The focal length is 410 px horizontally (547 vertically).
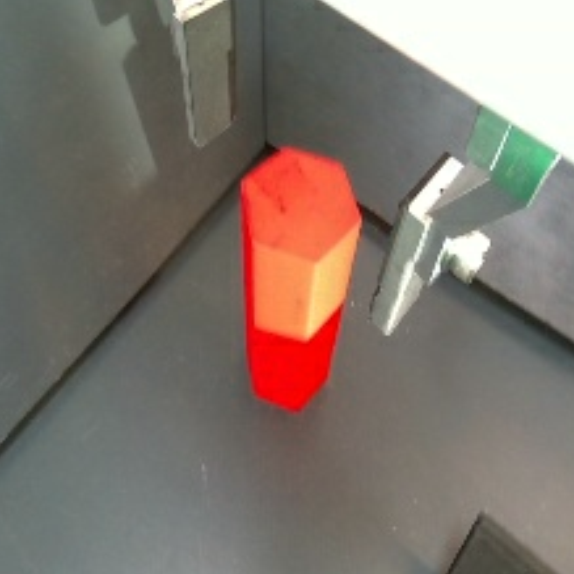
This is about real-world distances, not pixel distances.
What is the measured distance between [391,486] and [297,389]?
62 millimetres

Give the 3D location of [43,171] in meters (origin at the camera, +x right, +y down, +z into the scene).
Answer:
(-0.136, -0.048, 0.220)

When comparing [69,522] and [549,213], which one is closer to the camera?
[69,522]

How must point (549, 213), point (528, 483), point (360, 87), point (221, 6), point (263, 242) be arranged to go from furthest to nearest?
point (360, 87)
point (549, 213)
point (528, 483)
point (263, 242)
point (221, 6)

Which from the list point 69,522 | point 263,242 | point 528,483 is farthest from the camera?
point 528,483

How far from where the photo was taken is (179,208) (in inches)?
10.77

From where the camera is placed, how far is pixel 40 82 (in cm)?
21.9

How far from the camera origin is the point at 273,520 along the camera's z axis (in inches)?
8.13

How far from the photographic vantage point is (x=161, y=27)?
26.6cm

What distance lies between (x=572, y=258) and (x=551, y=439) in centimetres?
8.2

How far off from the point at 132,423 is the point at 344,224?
5.75 inches

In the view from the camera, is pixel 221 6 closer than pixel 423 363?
Yes

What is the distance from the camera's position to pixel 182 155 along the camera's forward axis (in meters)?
0.28

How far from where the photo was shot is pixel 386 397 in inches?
9.50

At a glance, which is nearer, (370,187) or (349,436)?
(349,436)

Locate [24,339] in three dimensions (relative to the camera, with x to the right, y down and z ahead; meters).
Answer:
(-0.142, 0.021, 0.213)

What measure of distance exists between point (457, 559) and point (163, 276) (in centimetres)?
20.3

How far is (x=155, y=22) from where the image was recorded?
0.26 m

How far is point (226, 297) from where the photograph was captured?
267mm

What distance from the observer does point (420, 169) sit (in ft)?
0.93

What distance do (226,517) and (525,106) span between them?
0.615ft

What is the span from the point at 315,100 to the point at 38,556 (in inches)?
10.70

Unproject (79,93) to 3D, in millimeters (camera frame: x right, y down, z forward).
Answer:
(-121, -85, 233)
